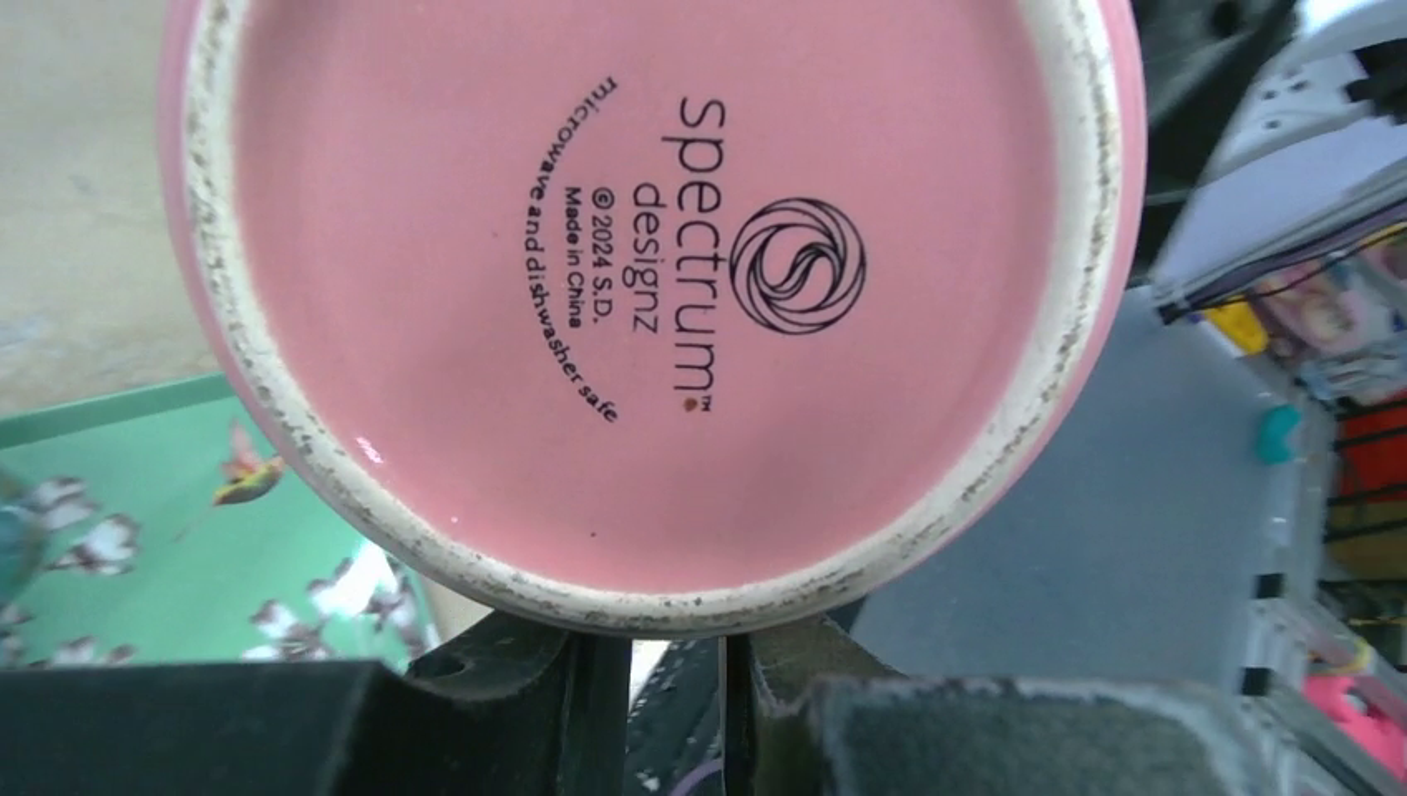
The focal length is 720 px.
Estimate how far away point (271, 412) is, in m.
0.07
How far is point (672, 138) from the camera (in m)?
0.07
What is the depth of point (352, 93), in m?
0.07
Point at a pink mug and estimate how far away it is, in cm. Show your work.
Position in the image: (657, 269)
Edges: (201, 318), (1110, 318)
Size in pixels = 1110 − 201 = 909 px
True size ≈ 9.2 cm
Depth = focal length × true size ÷ size in pixels = 720 × 9.2 ÷ 909 = 7.3 cm
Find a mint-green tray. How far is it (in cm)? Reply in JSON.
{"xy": [271, 587], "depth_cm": 39.9}
